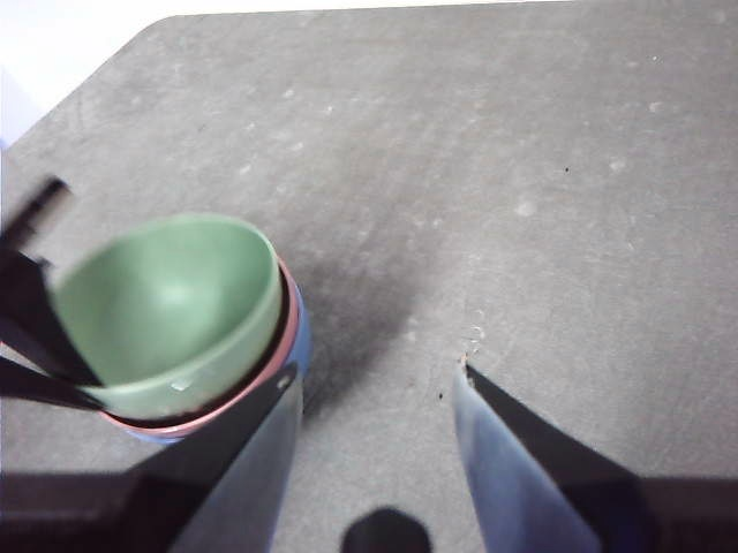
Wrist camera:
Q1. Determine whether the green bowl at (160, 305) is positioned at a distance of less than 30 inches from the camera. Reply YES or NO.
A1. YES

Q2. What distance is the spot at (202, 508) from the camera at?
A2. 7.2 centimeters

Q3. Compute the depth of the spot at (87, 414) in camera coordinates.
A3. 43.6 centimeters

